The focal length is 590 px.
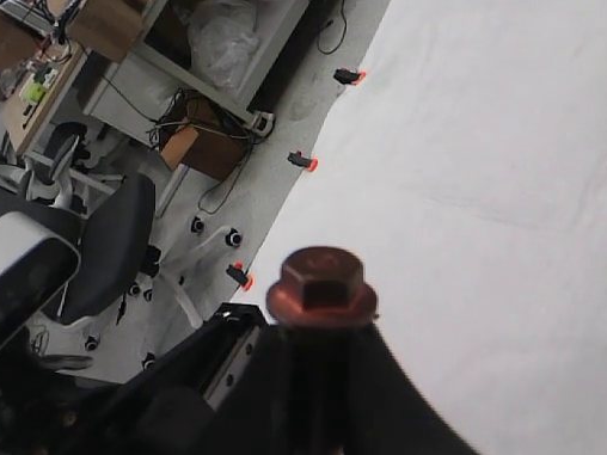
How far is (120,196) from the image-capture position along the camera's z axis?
2.436 m

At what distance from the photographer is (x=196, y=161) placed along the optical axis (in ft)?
8.835

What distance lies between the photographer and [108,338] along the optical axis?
292.0 centimetres

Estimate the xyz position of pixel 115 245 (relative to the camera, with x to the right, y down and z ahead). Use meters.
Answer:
(-0.700, 0.065, 2.213)

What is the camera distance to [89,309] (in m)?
2.162

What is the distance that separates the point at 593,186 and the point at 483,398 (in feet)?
0.578

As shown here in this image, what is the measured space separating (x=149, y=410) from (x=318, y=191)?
57.0 centimetres

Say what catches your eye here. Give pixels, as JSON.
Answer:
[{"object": "copper bolt", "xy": [323, 287]}]

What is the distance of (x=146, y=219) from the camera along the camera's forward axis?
7.342 feet

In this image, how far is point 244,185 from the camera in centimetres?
265.1

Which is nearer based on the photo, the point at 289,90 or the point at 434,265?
the point at 434,265

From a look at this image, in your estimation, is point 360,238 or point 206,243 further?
point 206,243

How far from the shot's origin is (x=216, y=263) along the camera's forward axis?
2500 mm

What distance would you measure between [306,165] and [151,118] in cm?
241.4

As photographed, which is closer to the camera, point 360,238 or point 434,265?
point 434,265

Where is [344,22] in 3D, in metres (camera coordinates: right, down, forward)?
(0.188, -0.936, 2.611)

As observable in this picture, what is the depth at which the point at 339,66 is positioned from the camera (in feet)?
8.081

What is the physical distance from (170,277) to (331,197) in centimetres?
201.3
